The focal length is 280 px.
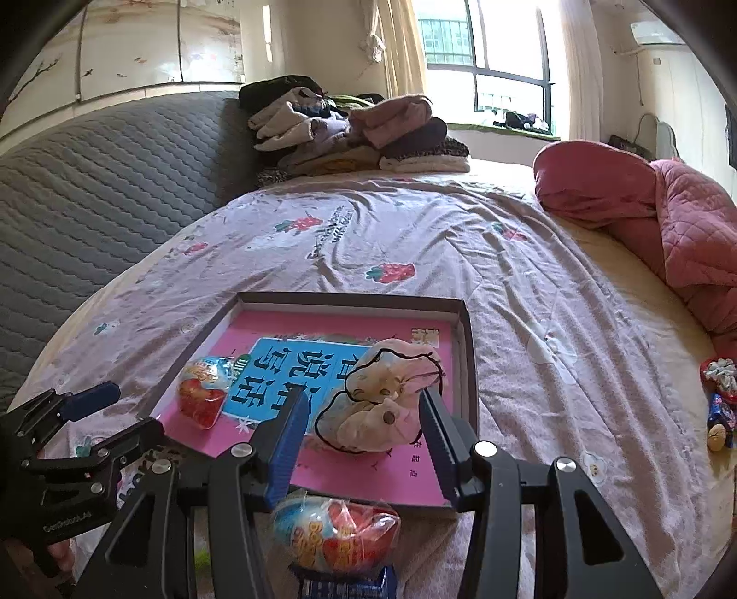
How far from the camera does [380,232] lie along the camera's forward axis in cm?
52.7

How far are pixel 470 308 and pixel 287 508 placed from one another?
29.8 cm

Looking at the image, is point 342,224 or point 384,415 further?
point 342,224

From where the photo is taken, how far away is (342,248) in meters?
0.486

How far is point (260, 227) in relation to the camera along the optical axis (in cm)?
61.6

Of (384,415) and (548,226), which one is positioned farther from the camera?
(548,226)

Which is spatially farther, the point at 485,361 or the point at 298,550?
the point at 485,361

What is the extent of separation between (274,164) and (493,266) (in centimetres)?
121.4

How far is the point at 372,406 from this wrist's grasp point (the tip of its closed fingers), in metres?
0.075

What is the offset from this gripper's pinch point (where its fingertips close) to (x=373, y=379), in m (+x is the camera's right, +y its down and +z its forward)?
(0.005, 0.007, 0.081)

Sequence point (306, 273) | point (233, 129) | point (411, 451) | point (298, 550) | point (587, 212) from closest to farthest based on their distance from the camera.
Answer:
point (298, 550) → point (411, 451) → point (306, 273) → point (587, 212) → point (233, 129)

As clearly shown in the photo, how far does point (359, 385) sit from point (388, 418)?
0.045 metres

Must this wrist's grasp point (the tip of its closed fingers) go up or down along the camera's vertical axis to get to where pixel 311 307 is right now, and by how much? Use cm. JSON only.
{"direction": "up", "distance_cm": 5.6}

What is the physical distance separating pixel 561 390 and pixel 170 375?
400mm

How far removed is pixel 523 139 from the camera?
6.420 feet

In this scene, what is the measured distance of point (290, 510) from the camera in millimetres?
136

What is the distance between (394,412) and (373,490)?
0.065m

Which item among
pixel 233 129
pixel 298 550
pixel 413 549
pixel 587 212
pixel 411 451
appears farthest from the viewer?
pixel 233 129

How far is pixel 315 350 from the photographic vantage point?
303mm

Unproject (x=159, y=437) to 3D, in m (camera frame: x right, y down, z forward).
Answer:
(-0.127, 0.071, 0.129)

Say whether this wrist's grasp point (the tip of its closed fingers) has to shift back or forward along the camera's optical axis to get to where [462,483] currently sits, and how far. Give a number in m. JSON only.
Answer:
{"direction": "back", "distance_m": 0.062}

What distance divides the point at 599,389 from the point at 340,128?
1.400m

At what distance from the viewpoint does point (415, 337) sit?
303mm

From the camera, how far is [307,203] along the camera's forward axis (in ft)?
2.360

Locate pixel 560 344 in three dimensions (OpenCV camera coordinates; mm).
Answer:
(222, 25, 267)

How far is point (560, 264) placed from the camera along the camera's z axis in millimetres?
395

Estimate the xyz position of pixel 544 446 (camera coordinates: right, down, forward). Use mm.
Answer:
(147, 102, 182)
